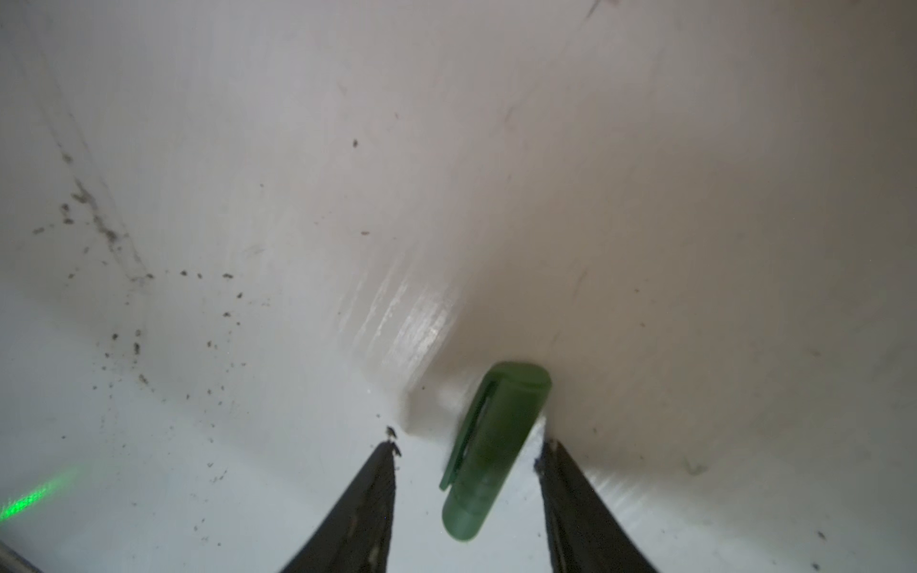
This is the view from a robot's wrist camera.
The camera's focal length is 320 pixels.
<question>Operator here: in the gripper camera, should I jog up or down to aim at the dark green pen cap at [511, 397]?
[1] down
[2] up</question>
<answer>2</answer>
<question>Please say if the dark green pen cap is on the left or right of the tool.
[1] left
[2] right</question>
<answer>2</answer>
